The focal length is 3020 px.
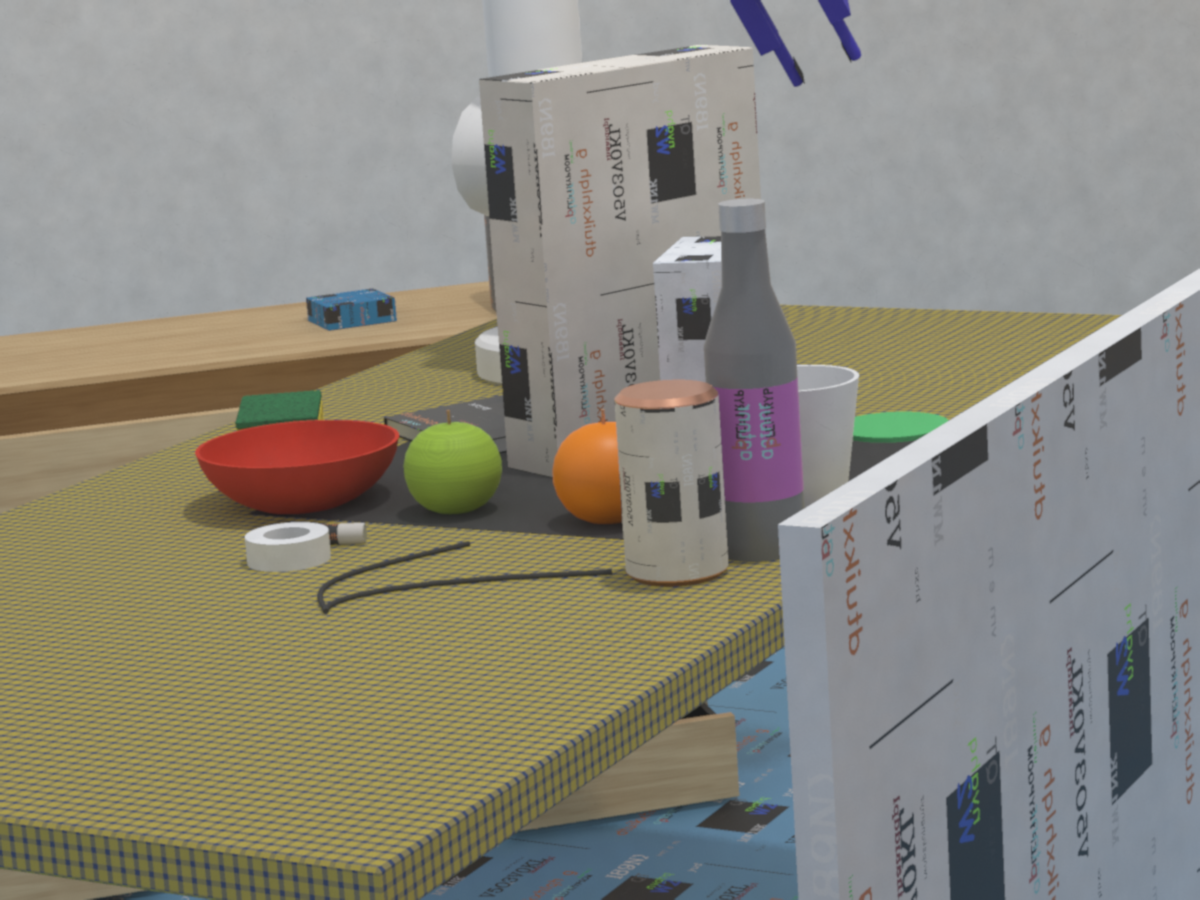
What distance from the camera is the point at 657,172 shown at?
2.238 meters

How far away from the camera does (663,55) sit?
226.7cm

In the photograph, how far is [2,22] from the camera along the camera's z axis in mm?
4890

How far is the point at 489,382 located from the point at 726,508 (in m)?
0.637

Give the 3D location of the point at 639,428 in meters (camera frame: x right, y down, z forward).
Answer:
(0.025, -0.014, 1.896)

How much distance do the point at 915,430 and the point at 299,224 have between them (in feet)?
9.615

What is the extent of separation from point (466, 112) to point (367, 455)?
0.505 metres

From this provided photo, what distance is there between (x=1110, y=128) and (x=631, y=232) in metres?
3.361

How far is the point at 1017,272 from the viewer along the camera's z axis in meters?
5.451

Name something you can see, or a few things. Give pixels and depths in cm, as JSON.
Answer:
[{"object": "bottle", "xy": [754, 389], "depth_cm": 193.5}, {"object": "coaster", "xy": [895, 426], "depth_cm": 229.3}]

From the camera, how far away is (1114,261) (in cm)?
549.7

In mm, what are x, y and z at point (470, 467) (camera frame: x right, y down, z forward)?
(-90, 12, 2105)

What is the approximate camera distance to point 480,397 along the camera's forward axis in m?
2.516

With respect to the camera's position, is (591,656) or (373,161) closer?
(591,656)

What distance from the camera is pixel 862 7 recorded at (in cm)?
527.1

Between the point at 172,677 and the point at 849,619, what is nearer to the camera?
the point at 849,619

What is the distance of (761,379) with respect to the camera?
1934mm

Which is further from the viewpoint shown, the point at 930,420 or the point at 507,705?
the point at 930,420
